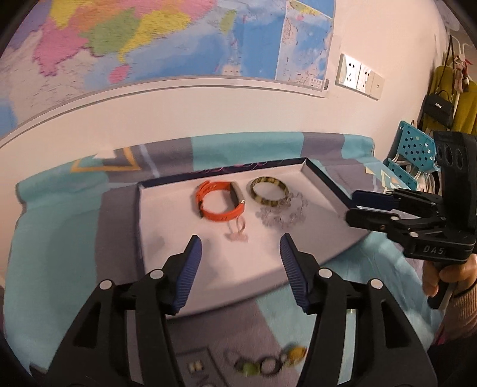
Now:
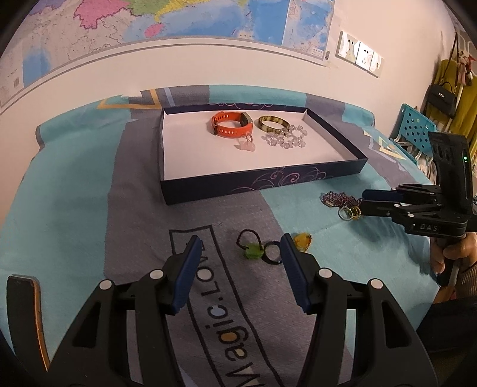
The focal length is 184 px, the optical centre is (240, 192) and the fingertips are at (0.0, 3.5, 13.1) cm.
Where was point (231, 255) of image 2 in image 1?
[229, 374]
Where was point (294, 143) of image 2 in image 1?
[292, 220]
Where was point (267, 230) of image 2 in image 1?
[263, 347]
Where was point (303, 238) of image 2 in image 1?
[299, 352]
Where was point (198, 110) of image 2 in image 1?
[180, 180]
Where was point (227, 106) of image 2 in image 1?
[213, 172]
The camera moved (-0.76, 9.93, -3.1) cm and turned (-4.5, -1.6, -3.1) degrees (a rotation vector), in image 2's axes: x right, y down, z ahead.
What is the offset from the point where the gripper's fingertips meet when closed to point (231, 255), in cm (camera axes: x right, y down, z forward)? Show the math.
In image 1: (229, 374)
Lens distortion: too large to triangulate
Depth by eye: about 14.5 cm
Right of the camera: about -0.8 cm
Down from the camera: about 5.3 cm
Offset = (right, down, depth) - fingertips = (-0.8, 5.3, 14.5) - (0.0, 3.5, 13.1) = (-0.8, 1.8, 1.4) cm
Is that point where the fingertips would close? no
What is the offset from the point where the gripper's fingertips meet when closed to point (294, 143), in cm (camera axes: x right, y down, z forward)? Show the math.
In image 1: (292, 220)
Lens distortion: small
Corrected for the turn = (292, 220) rotated by (4.5, 1.6, 3.1) degrees = (296, 208)
Parallax in y = 208 - 143 = 65 px
Pixels from centre = 208 - 192 = 16 px
Depth = (focal length * move down - pixels from centre * move ahead) / parallax = (184 * 9.93 - 16 * (-3.1)) / 65 = (1827.12 - (-49.6)) / 65 = 1876.72 / 65 = 28.9 cm
Right of the camera: about 8.9 cm
Down from the camera: about -8.0 cm
Offset = (right, down, depth) - fingertips = (8.9, -8.0, 28.9) - (0.0, 3.5, 13.1) = (8.9, -11.5, 15.8) cm
Is that point where the fingertips would close? no
